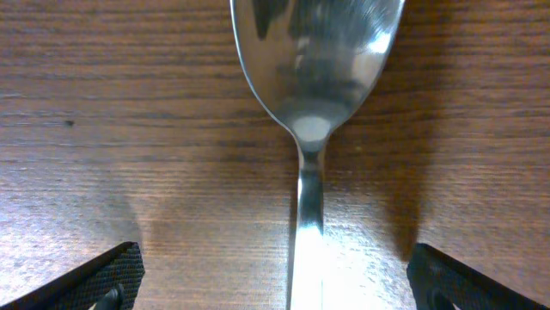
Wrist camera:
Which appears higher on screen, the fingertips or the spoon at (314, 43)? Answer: the spoon at (314, 43)
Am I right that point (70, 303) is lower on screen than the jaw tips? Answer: yes
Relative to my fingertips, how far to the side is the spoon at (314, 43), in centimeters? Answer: right: 1 centimeter
